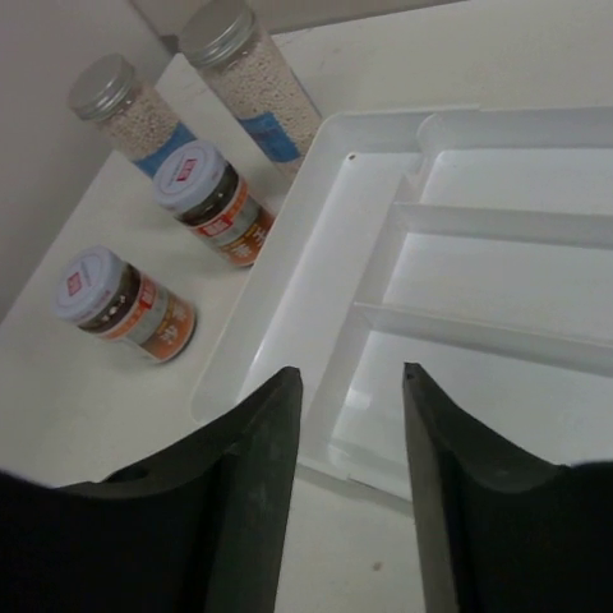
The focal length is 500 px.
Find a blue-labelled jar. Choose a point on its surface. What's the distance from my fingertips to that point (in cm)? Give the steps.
Where the fingertips would meet: pixel (351, 376), depth ≈ 14.9 cm
Blue-labelled jar: pixel (109, 96), depth ≈ 37.5 cm
Ahead = object depth − fingertip depth = 37.5 − 14.9 = 22.6 cm
Right of the fingertips ≈ -19.1 cm
Down from the fingertips ≈ -18.1 cm
Distance = √(ahead² + right² + down²) = √(22.6² + (-19.1)² + (-18.1)²) = 34.7 cm
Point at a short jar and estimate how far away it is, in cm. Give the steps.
Position in the image: (109, 299)
Edge pixels: (64, 272), (187, 342)
Apparent size = √((187 − 64)² + (342 − 272)²) = 142 px
Actual size ≈ 10.5 cm
Distance = focal length × actual size / apparent size = 500 × 10.5 / 142 = 37.0 cm
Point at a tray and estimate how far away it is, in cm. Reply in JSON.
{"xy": [568, 262], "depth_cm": 31.4}
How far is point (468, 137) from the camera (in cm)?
37.8
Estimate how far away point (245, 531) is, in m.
0.083
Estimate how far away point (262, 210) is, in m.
0.415
